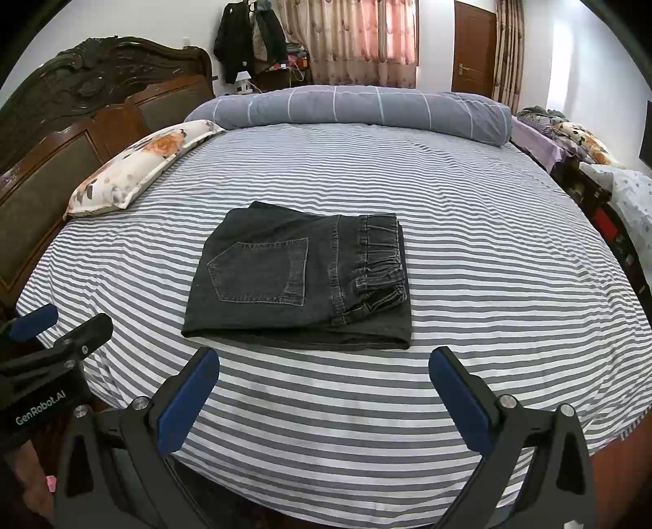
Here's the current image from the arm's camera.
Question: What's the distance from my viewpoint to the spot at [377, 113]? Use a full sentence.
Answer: The image puts the spot at [377, 113] at a depth of 846 mm.

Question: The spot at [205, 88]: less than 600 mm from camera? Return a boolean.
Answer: False

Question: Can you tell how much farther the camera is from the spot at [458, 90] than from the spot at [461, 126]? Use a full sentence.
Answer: With the spot at [461, 126] set to zero depth, the spot at [458, 90] sits at 1522 mm.

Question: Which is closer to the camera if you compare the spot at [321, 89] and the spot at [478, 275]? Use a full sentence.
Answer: Between the spot at [321, 89] and the spot at [478, 275], the lens is nearest to the spot at [478, 275].

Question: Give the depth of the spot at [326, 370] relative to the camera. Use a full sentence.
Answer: The spot at [326, 370] lies at roughly 261 mm from the camera.

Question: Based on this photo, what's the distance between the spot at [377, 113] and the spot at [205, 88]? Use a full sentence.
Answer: In the real scene, the spot at [377, 113] and the spot at [205, 88] are separated by 1305 mm, point to point.

